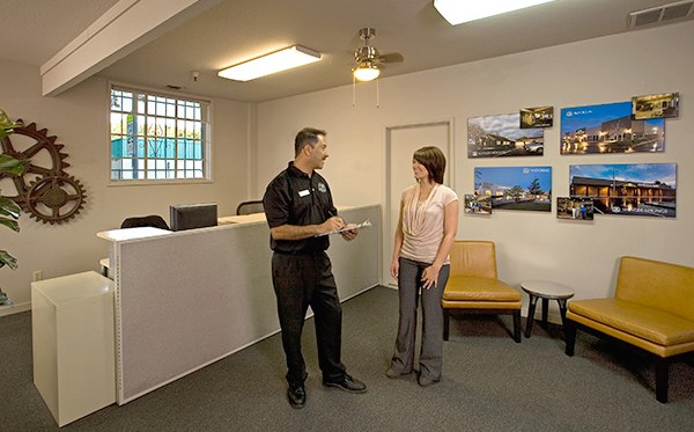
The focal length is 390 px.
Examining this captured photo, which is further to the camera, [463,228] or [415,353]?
[463,228]

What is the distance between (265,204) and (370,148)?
2.81 metres

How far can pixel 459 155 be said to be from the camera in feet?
13.6

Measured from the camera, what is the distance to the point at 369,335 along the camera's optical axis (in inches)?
134

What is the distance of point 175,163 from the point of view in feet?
17.9

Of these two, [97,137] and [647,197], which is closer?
[647,197]

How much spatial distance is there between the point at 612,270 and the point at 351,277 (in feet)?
8.12

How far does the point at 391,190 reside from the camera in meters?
4.83

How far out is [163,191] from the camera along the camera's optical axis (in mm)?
5238

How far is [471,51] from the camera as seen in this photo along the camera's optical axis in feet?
12.1

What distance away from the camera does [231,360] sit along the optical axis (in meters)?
2.92

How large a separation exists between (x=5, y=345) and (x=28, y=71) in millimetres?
2682

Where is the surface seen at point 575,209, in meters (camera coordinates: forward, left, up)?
(3.50, -2.02, 0.06)

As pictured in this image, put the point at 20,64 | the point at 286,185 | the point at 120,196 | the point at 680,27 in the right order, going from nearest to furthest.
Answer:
1. the point at 286,185
2. the point at 680,27
3. the point at 20,64
4. the point at 120,196

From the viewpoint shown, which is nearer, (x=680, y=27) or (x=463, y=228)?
(x=680, y=27)

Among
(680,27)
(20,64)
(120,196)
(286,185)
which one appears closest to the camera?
(286,185)

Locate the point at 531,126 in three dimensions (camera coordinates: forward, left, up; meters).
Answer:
(3.69, -1.72, 0.83)

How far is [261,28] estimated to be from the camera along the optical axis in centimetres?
307

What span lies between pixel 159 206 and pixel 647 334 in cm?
521

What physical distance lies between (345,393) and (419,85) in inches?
130

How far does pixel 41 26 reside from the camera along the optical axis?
2.96m

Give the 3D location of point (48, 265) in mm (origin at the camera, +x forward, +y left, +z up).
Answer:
(4227, 3202, -533)

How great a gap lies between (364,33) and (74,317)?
2.77 meters
